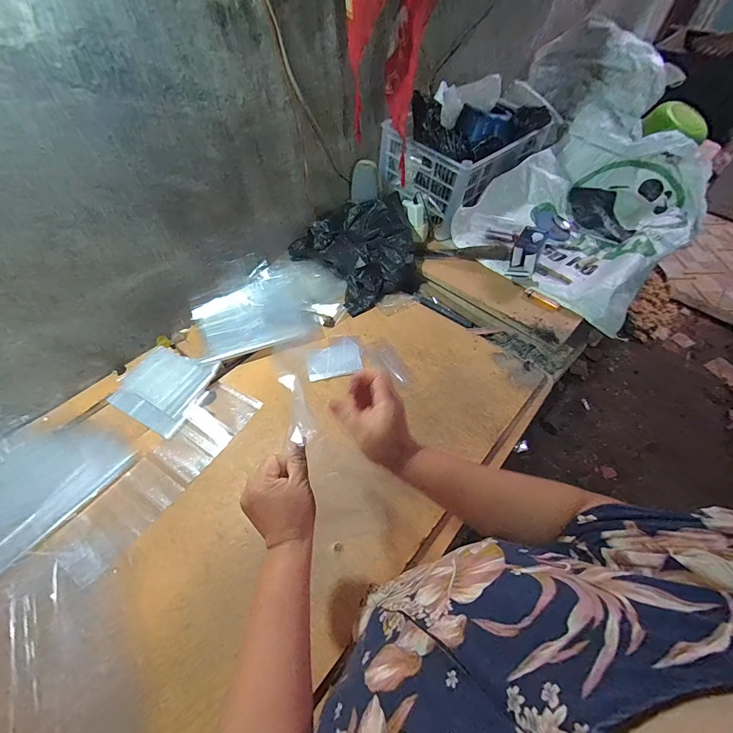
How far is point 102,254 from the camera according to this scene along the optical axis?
61.2 cm

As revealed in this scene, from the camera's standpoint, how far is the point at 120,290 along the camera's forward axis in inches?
26.42

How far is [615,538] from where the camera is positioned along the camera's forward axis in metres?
0.269

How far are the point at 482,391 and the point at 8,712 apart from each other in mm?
813

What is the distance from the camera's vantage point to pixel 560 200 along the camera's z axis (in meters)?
0.976

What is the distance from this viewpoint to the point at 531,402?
2.226 ft

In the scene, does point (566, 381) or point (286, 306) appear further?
point (566, 381)

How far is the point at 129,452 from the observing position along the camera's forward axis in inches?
24.91

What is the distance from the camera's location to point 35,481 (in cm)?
59.1

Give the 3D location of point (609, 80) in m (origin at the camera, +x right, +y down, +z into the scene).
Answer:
(0.659, -0.777, 0.938)

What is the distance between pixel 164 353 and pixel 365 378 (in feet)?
1.980

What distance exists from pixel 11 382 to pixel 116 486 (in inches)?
11.00

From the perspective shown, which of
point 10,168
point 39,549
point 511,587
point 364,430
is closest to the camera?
point 511,587

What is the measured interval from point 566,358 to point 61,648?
0.960m

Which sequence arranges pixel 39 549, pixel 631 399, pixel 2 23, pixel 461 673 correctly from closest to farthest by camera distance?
1. pixel 461 673
2. pixel 2 23
3. pixel 39 549
4. pixel 631 399

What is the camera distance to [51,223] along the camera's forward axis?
0.537 metres

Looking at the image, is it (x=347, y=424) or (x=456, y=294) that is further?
(x=456, y=294)

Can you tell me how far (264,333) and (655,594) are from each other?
748mm

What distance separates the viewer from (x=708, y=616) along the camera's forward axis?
0.592ft

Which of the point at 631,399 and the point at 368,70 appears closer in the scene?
the point at 368,70

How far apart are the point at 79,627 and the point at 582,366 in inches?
75.40

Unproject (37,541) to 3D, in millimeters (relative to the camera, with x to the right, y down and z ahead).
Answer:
(-513, 274, 539)

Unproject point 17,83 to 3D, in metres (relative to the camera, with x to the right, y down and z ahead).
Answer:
(-0.438, -0.356, 0.433)
